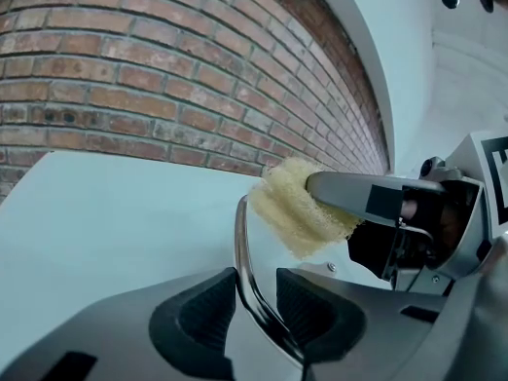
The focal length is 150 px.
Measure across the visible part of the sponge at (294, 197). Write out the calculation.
True size: about 8.9 cm
Edge pixels: (272, 168), (329, 243)
Size in the image = sqrt((329 - 272)^2 + (243 - 168)^2) = 94 px
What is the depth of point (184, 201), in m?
0.233
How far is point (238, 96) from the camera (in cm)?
38.5
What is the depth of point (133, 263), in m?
0.120
